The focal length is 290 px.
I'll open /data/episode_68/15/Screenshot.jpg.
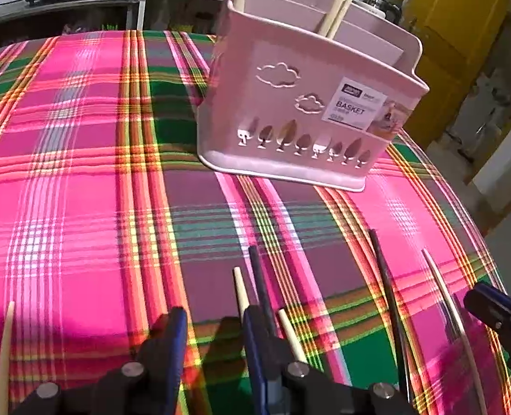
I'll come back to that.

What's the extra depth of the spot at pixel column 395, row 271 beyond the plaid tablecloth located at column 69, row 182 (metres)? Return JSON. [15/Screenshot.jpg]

{"result_m": 0.038}

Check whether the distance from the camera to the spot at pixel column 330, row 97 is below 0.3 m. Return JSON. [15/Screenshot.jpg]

{"result": true}

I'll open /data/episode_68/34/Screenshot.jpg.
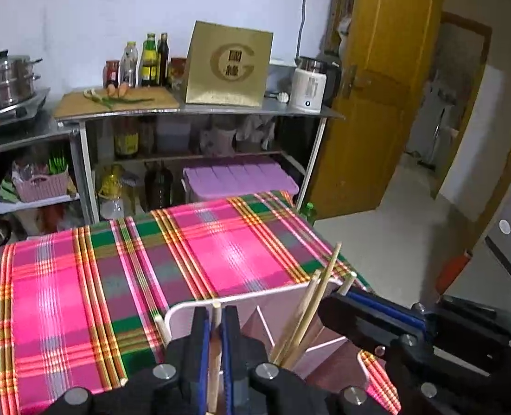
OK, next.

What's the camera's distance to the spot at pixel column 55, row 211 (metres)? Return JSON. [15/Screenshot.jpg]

{"result_m": 0.135}

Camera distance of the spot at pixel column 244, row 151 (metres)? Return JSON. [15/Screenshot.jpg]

{"result_m": 0.195}

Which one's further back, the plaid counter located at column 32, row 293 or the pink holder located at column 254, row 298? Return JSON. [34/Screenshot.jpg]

{"result": "plaid counter"}

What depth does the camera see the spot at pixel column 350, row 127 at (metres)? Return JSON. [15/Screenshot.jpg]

{"result_m": 0.188}

